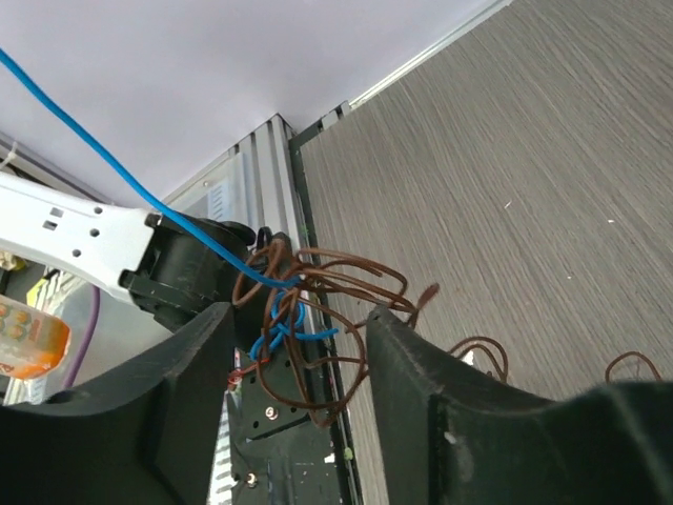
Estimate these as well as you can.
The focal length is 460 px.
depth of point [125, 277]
12 inches.

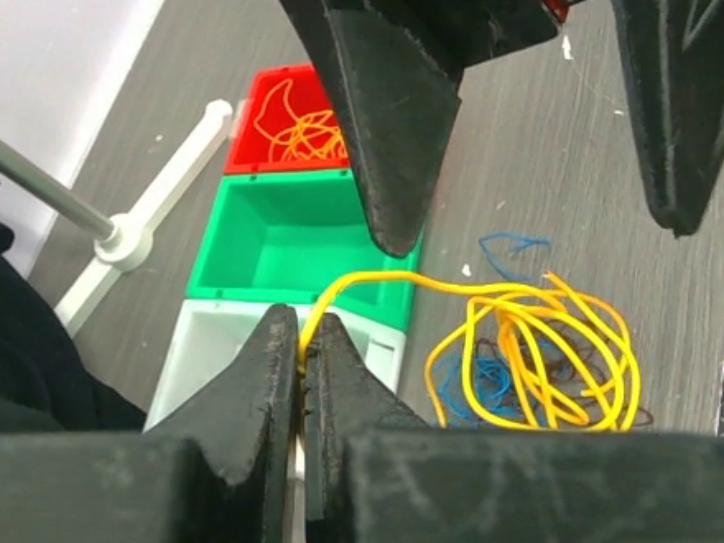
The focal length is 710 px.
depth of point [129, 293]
28 inches.

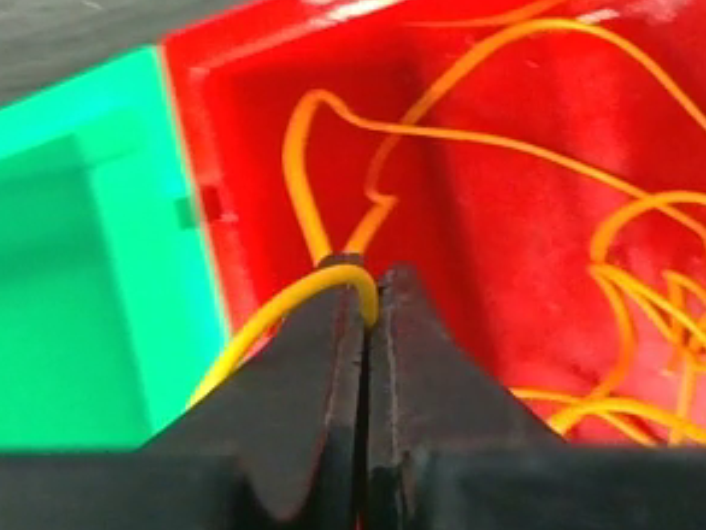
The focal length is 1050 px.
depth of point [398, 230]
9 inches.

